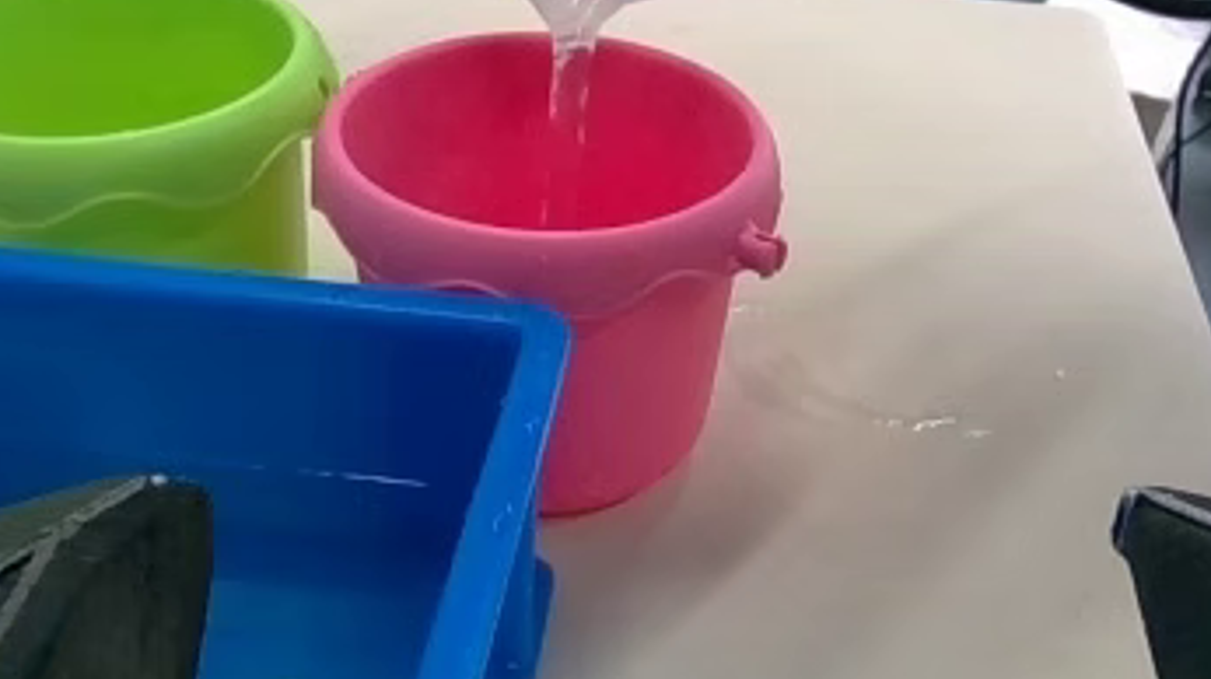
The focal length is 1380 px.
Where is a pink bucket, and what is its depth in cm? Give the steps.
Pixel: (488, 190)
Endpoints: (443, 43), (711, 389)
Span in pixels = √((711 − 443)² + (389 − 43)²) = 438 px
Physical span ≈ 11.8 cm
Distance = focal length × physical span / span in pixels = 1380 × 11.8 / 438 = 37.2 cm
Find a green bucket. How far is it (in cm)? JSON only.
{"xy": [68, 110], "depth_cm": 39.7}
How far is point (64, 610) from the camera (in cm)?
6.9
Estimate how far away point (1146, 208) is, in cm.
52.5
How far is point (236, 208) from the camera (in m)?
0.340
